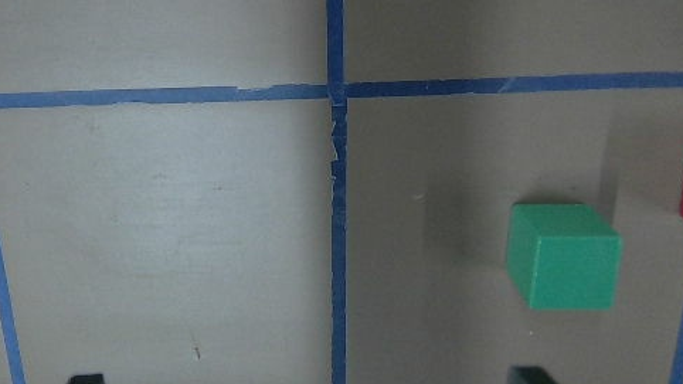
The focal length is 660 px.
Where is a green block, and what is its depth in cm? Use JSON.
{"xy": [563, 247], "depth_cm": 38.5}
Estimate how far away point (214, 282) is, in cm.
46.2
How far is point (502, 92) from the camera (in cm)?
40.8
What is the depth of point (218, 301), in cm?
46.7
